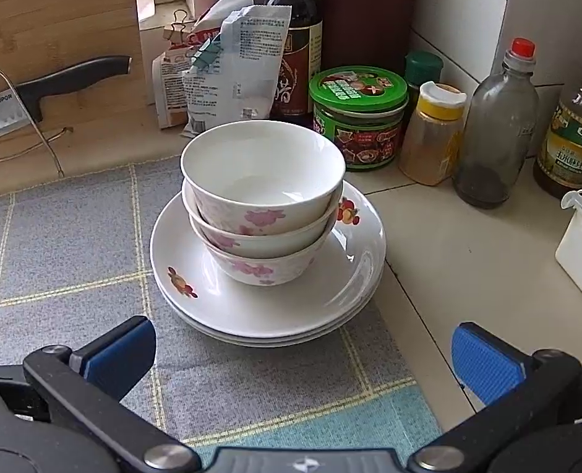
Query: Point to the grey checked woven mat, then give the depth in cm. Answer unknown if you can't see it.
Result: <74, 238>, 40.9 cm
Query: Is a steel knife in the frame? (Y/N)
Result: Y.
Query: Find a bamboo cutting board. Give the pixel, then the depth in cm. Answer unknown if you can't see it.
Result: <0, 21>, 38.5 cm
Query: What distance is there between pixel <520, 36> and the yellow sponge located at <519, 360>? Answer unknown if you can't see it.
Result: unknown
